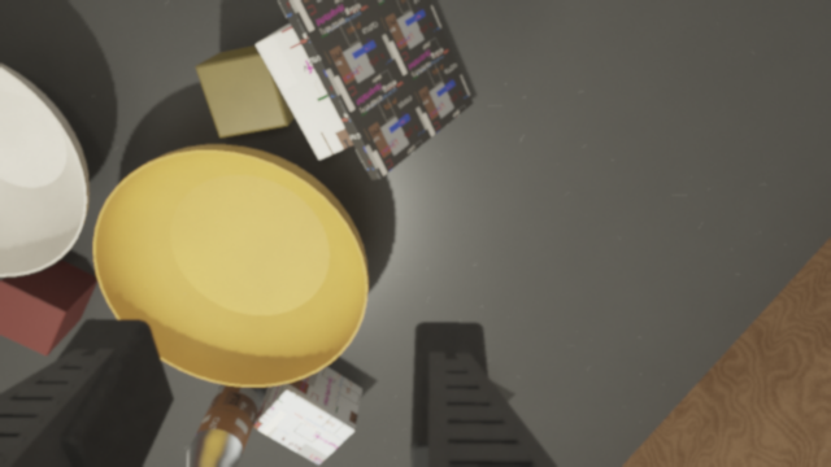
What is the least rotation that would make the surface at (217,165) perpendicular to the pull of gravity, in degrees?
32
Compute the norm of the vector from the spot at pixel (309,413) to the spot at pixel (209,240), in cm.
17.2
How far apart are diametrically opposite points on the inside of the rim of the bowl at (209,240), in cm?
20.7
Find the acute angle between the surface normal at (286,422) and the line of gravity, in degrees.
0
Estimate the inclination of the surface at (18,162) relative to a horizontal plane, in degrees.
0
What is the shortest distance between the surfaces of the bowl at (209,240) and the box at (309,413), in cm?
1.0
